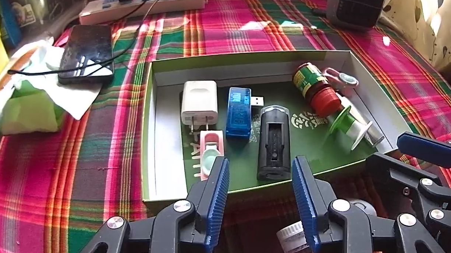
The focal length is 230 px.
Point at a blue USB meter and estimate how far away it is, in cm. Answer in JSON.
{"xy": [240, 97], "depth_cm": 21.6}
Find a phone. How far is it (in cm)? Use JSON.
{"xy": [88, 46], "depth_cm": 24.5}
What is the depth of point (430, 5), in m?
0.462
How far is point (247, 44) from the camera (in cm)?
31.7
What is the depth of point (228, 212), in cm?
15.5
